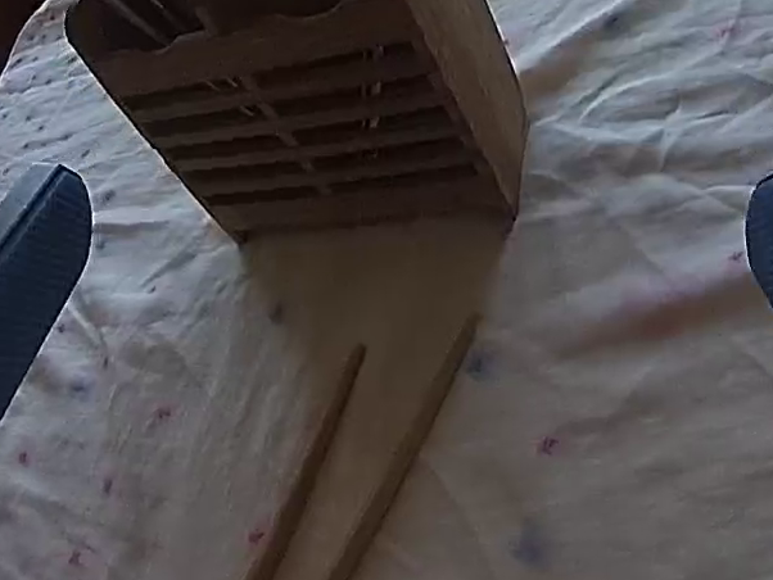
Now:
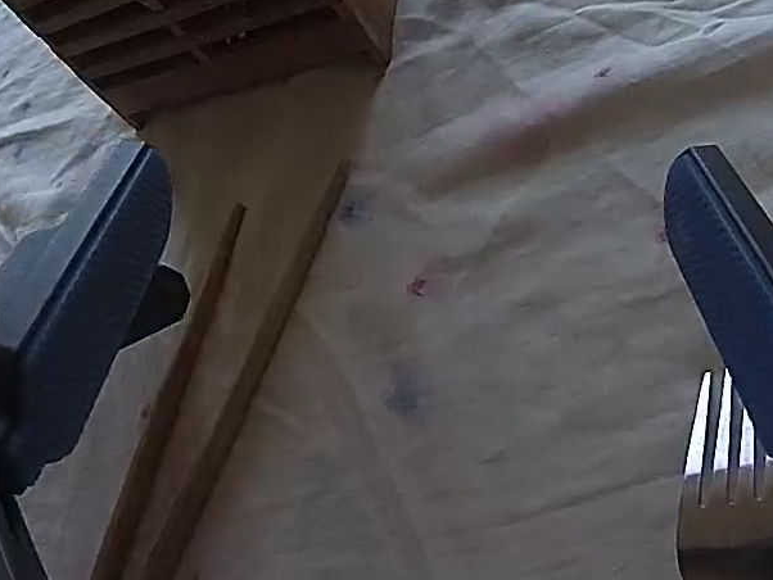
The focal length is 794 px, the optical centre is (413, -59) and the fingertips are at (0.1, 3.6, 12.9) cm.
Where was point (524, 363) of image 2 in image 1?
[649, 524]
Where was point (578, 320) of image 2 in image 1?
[702, 488]
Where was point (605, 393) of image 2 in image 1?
[724, 554]
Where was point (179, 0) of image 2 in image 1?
[316, 140]
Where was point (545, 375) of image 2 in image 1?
[668, 535]
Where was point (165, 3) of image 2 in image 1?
[301, 140]
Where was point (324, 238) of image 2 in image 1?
[451, 389]
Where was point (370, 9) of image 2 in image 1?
[505, 167]
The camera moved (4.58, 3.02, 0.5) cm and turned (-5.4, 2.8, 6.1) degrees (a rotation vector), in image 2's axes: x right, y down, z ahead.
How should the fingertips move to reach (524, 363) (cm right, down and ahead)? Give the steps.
Match in image 1: (649, 524)
Lens distortion: too large to triangulate
Depth by eye ≈ 18.6 cm
Right of the camera ≈ 2.9 cm
Down from the camera ≈ 11.1 cm
From the fingertips = (right, down, depth) - fingertips = (2.9, 11.1, 18.6) - (0.1, 3.6, 12.9) = (2.8, 7.5, 5.7) cm
Between the fingers? no
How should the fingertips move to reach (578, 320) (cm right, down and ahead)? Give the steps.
Match in image 1: (702, 488)
Lens distortion: too large to triangulate
Depth by eye ≈ 18.8 cm
Right of the camera ≈ 4.3 cm
Down from the camera ≈ 9.9 cm
From the fingertips = (right, down, depth) - fingertips = (4.3, 9.9, 18.8) - (0.1, 3.6, 12.9) = (4.2, 6.3, 5.9) cm
Between the fingers? no
